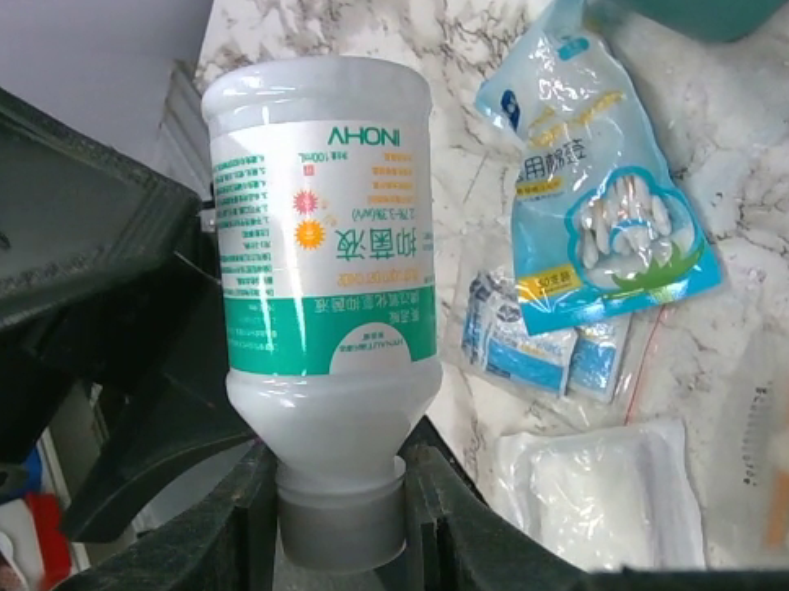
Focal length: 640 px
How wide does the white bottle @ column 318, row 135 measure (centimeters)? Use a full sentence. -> Side to side, the width of the white bottle @ column 318, row 135 is about 4.0 cm.
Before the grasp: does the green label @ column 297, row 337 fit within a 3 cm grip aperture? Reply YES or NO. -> YES
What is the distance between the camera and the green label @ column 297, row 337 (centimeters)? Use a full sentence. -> Seen from the camera, the green label @ column 297, row 337 lies at a depth of 11.6 cm.
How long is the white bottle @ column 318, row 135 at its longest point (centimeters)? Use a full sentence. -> From one end to the other, the white bottle @ column 318, row 135 is roughly 9.6 cm.
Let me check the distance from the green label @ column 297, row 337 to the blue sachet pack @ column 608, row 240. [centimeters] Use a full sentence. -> The straight-line distance between the green label @ column 297, row 337 and the blue sachet pack @ column 608, row 240 is 21.7 cm.
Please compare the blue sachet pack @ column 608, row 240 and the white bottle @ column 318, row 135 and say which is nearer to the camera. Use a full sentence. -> Comparing how far the blue sachet pack @ column 608, row 240 and the white bottle @ column 318, row 135 are from the camera, the nearer is the white bottle.
